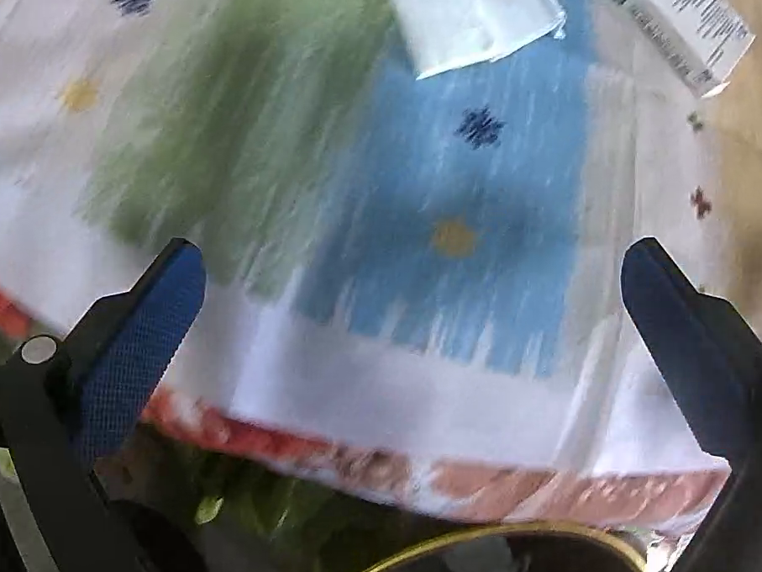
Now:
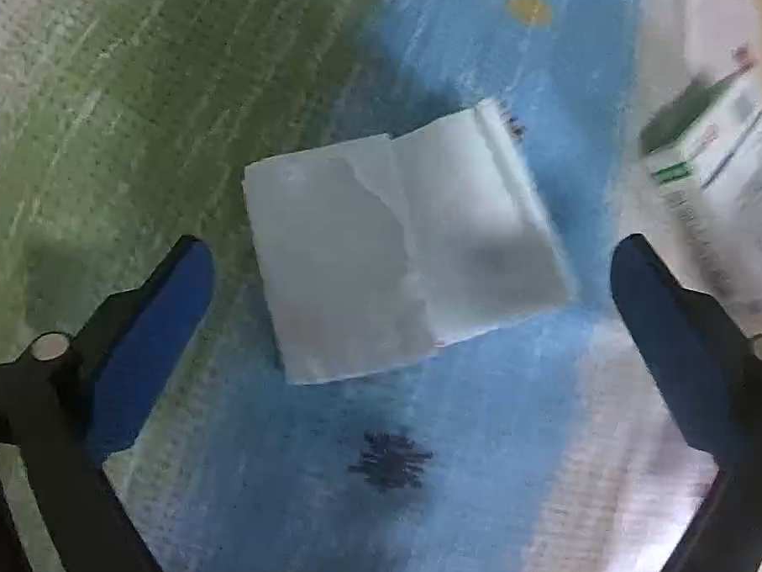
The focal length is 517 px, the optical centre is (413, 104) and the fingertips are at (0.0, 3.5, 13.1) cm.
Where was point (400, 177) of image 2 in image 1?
out of view
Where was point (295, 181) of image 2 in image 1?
out of view
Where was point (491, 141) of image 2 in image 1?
out of view
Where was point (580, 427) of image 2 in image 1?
[596, 123]
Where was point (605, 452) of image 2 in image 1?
[616, 142]
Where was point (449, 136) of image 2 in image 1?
out of view
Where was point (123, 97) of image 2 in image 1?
out of view
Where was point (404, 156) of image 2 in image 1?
out of view
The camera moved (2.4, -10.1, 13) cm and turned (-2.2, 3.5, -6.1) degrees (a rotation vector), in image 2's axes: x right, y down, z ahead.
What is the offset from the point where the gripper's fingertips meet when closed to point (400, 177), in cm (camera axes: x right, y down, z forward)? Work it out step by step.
Match in image 1: out of view, so can't triangulate
Depth ≈ 14.0 cm
Right of the camera = (x - centre x) · depth / focal length = (400 - 413) · 14.0 / 517 = -0.4 cm
Down from the camera = (y - centre y) · depth / focal length = (177 - 104) · 14.0 / 517 = 2.0 cm
From the fingertips = (right, down, depth) - fingertips = (-0.4, 2.0, 14.0) - (0.0, 3.5, 13.1) = (-0.4, -1.5, 0.9) cm
Between the fingers? maybe
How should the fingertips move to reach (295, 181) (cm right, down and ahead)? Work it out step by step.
Match in image 1: out of view, so can't triangulate
Depth ≈ 13.3 cm
Right of the camera = (x - centre x) · depth / focal length = (295 - 413) · 13.3 / 517 = -3.0 cm
Down from the camera = (y - centre y) · depth / focal length = (181 - 104) · 13.3 / 517 = 2.0 cm
From the fingertips = (right, down, depth) - fingertips = (-3.0, 2.0, 13.3) - (0.0, 3.5, 13.1) = (-3.0, -1.5, 0.2) cm
Between the fingers? maybe
